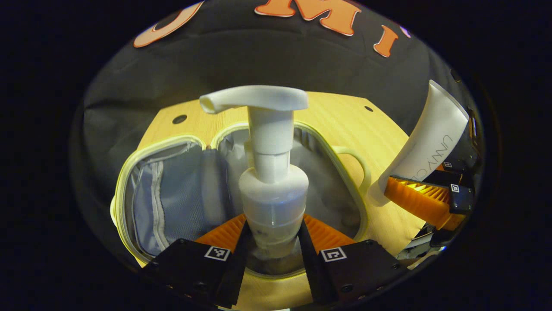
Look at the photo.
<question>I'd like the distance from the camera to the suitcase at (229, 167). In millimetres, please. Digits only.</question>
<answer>239</answer>
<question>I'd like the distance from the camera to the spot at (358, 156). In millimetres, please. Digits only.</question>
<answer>344</answer>
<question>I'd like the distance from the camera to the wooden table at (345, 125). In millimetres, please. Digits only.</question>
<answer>435</answer>
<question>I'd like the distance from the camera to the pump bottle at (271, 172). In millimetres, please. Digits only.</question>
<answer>84</answer>
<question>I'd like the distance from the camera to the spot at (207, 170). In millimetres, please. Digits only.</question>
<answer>196</answer>
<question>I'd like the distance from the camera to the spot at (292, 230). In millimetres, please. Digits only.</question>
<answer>100</answer>
